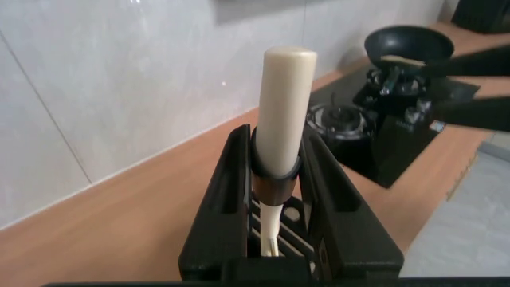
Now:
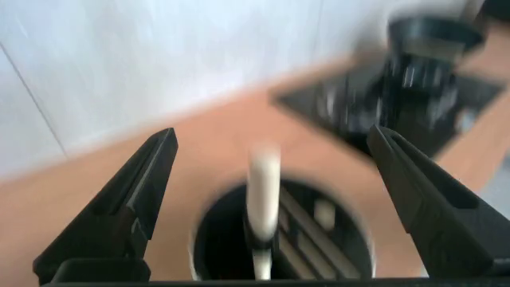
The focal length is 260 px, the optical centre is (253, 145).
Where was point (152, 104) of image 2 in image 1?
[161, 132]
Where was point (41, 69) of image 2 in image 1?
[68, 115]
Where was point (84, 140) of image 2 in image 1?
[105, 170]
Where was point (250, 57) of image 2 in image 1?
[244, 81]
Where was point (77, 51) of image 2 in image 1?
[97, 96]
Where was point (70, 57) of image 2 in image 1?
[91, 101]
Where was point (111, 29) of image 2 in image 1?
[123, 75]
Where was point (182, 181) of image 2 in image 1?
[193, 198]
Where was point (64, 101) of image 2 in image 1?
[88, 138]
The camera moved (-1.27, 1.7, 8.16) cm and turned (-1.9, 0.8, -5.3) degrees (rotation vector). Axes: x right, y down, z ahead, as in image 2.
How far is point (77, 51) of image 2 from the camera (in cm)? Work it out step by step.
In image 1: (97, 96)
Lens distortion: small
Without the rotation = (97, 96) rotated by (1.9, -0.8, 5.3) degrees = (96, 72)
Disparity in y = 72 - 51 = 21 px
Pixels from centre = 72 - 145 = -73 px
Depth = (focal length × move down - pixels from centre × move ahead) / disparity = (260 × 1.7 - (-73) × 8.16) / 21 = (442 - (-595.68)) / 21 = 1037.68 / 21 = 49.4 cm
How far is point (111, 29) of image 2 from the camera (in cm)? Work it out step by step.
In image 1: (123, 75)
Lens distortion: small
Without the rotation = (123, 75) rotated by (1.9, -0.8, 5.3) degrees = (125, 53)
Disparity in y = 53 - 29 = 24 px
Pixels from centre = 53 - 145 = -92 px
Depth = (focal length × move down - pixels from centre × move ahead) / disparity = (260 × 1.7 - (-92) × 8.16) / 24 = (442 - (-750.72)) / 24 = 1192.72 / 24 = 49.7 cm
